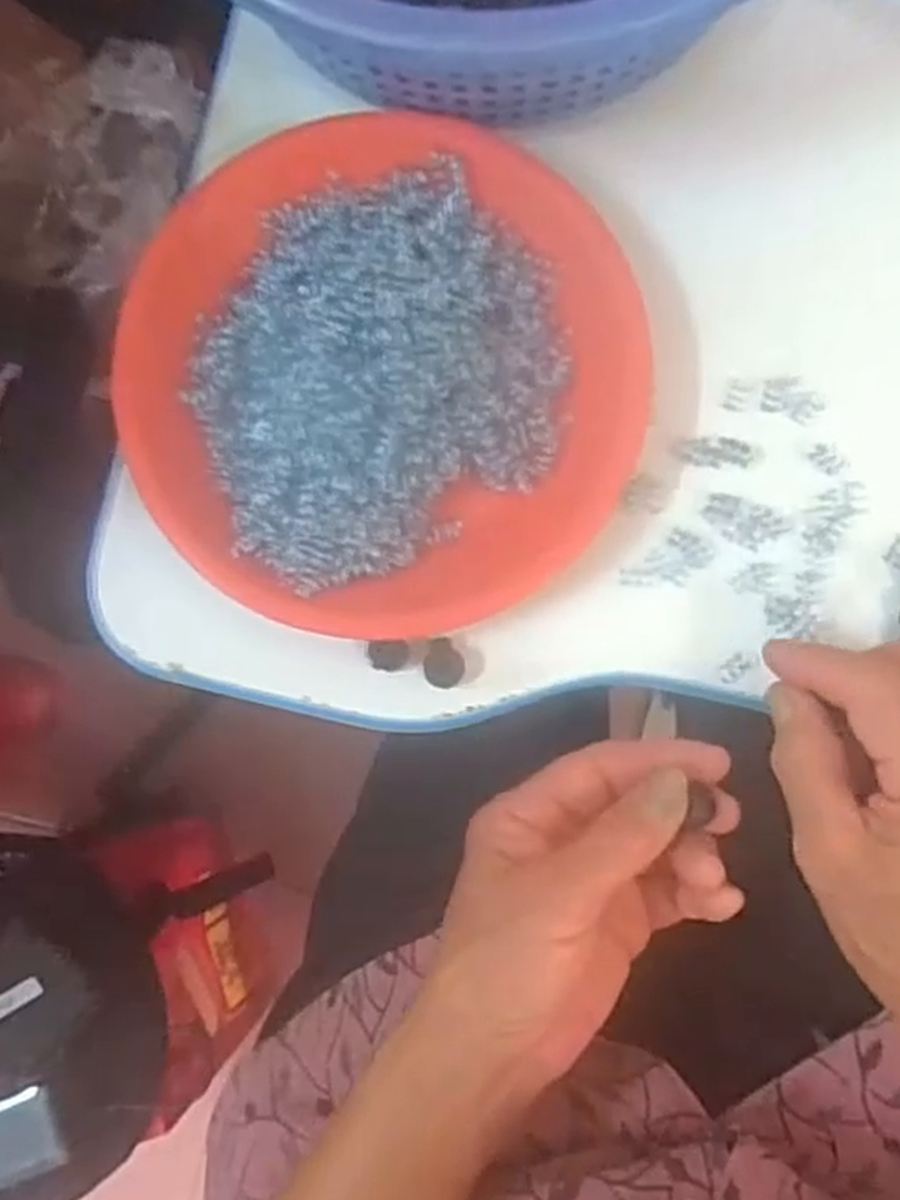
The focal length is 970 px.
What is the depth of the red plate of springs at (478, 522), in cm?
36.6
